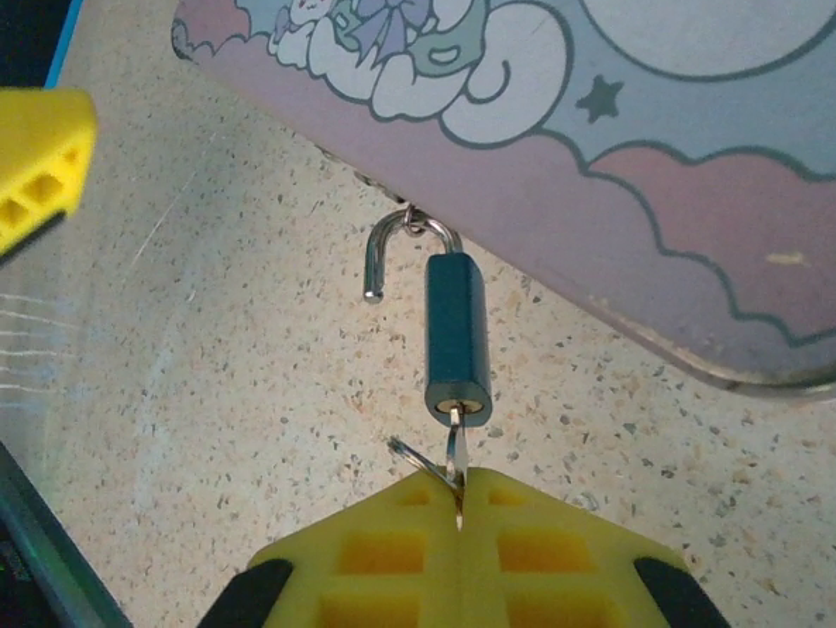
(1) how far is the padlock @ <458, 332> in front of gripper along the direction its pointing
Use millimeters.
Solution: 9 mm
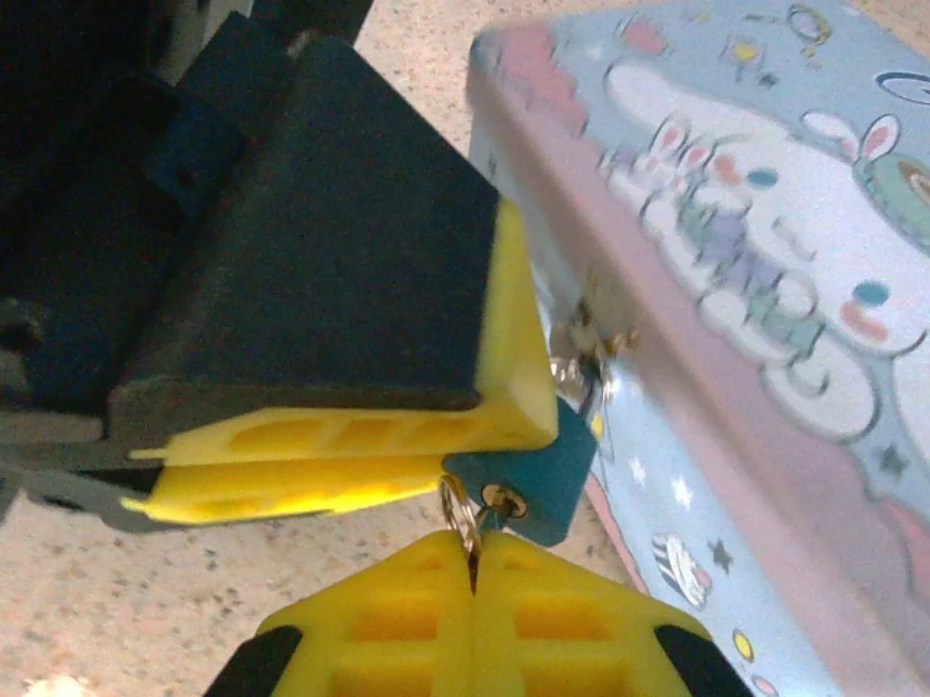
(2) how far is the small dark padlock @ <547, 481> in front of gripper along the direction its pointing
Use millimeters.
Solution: 6 mm
